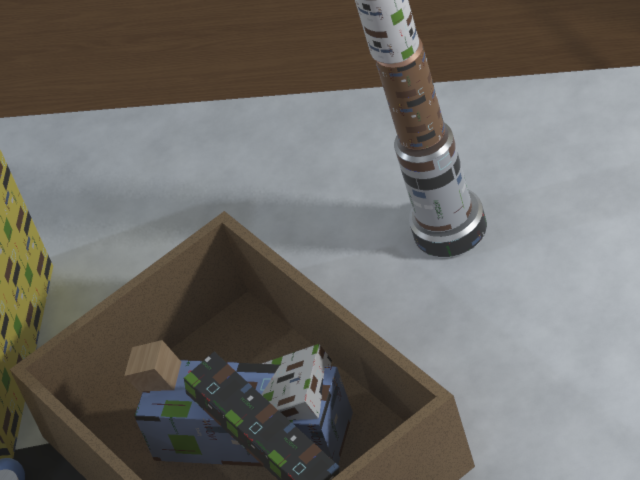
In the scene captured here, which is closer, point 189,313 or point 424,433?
point 424,433

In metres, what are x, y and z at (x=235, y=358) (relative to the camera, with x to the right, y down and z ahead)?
(-0.094, 0.132, 2.893)

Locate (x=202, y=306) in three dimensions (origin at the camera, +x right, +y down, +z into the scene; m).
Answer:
(-0.133, 0.075, 2.923)

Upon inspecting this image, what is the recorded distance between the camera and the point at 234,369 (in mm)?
2774

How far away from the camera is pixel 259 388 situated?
274.8cm

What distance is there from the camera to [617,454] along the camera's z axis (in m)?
2.69

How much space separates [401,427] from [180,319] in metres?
0.39

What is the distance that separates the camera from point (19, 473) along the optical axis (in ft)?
9.24

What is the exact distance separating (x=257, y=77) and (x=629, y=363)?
6.125ft

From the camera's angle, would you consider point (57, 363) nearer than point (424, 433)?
No

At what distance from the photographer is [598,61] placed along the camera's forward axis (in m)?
4.36

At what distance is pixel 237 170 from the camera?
10.170 ft

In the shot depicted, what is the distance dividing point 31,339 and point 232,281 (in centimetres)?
24.2

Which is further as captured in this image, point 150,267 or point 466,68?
point 466,68

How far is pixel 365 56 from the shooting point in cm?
450.3

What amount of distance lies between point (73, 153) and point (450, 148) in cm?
57.1

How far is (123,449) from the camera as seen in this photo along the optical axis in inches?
111.83
